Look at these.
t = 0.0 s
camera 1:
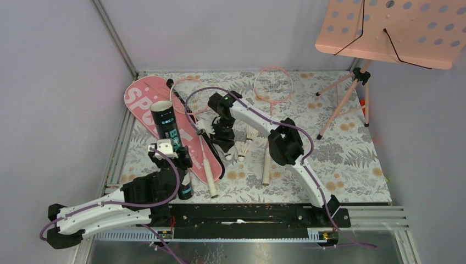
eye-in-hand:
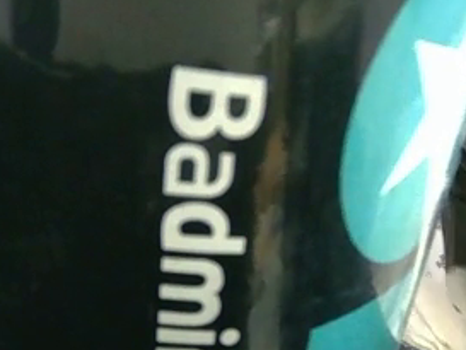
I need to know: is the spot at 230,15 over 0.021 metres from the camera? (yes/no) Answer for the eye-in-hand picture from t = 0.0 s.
yes
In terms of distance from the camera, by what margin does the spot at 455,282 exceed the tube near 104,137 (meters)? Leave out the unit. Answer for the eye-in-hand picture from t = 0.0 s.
0.278
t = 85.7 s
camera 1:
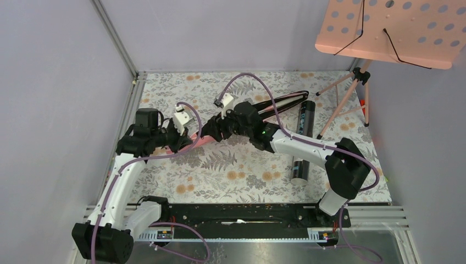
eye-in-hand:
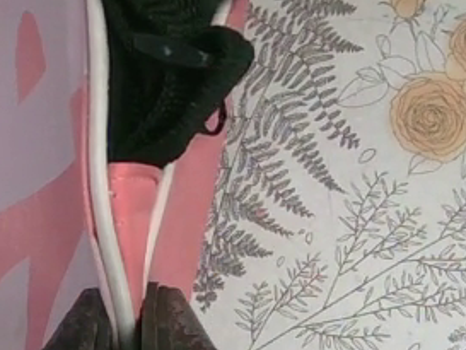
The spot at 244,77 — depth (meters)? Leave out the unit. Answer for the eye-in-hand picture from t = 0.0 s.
0.052
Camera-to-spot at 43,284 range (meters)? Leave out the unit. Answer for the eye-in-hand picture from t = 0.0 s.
0.058
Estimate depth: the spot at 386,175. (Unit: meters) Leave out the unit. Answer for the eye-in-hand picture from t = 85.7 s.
0.345
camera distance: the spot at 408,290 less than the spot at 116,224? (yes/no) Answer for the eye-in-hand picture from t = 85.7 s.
no
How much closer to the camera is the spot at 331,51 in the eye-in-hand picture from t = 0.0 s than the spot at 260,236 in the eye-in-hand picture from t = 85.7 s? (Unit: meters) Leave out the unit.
0.281
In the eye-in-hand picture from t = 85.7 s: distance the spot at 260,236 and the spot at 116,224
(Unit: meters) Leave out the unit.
0.214
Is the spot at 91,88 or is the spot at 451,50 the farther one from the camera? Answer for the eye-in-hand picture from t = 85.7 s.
spot at 451,50
